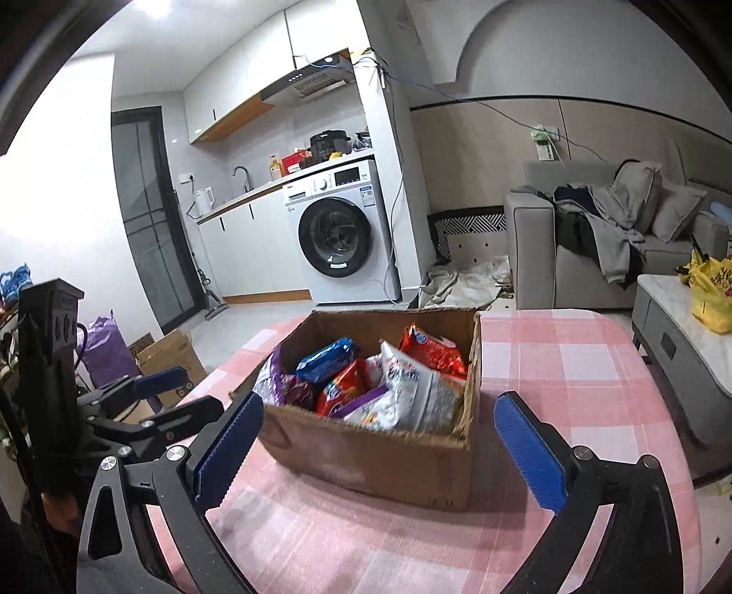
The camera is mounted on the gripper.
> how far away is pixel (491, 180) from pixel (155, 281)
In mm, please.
Somewhere around 3527 millimetres.
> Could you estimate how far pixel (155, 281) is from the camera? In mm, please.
I'd say 2249 millimetres.
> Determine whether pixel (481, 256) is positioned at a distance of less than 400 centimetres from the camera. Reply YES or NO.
YES.
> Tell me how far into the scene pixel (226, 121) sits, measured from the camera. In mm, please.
2260 millimetres from the camera.
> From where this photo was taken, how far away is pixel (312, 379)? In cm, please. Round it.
Estimated at 29 centimetres.
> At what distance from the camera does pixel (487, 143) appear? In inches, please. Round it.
It's roughly 83 inches from the lens.
